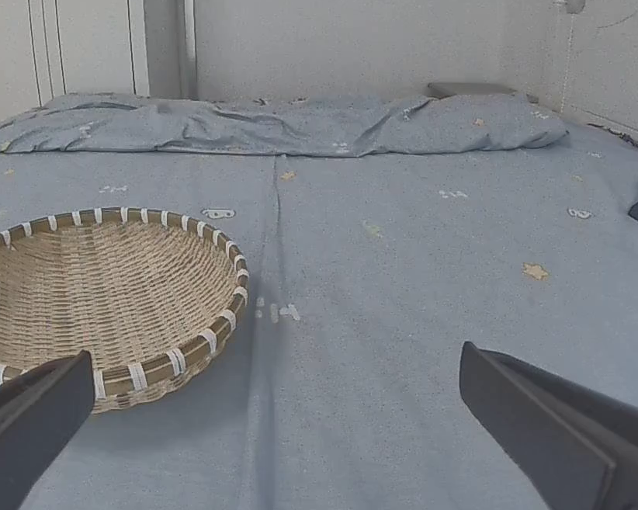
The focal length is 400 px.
[INFO] the spot at (75, 83) camera distance: 1.206 m
[INFO] deeper of the spot at (231, 470) and the spot at (566, 109): the spot at (566, 109)
[INFO] camera proximity the spot at (625, 227) vs the spot at (78, 214): the spot at (78, 214)
[INFO] depth to the spot at (263, 156): 0.841 m
